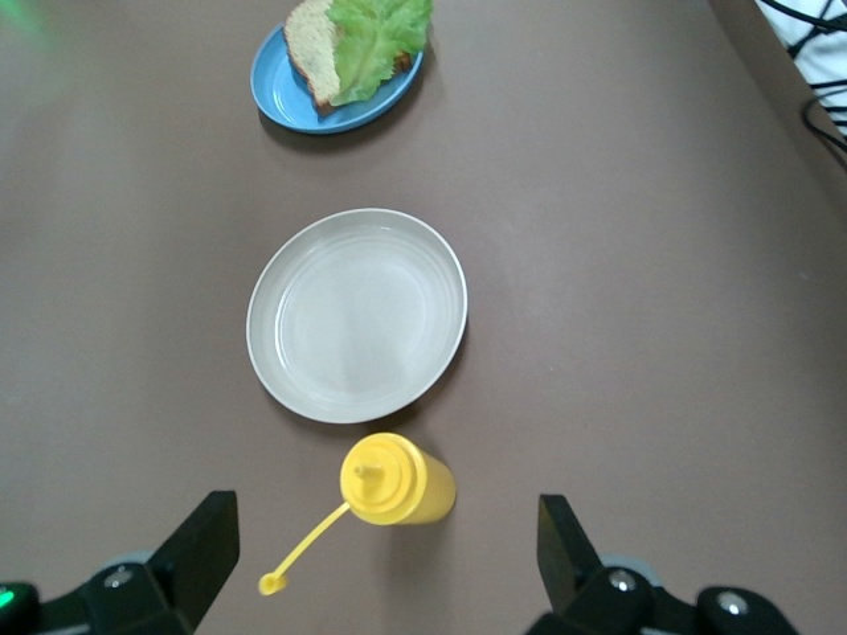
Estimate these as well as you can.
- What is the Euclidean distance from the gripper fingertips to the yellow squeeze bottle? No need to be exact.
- 10 cm
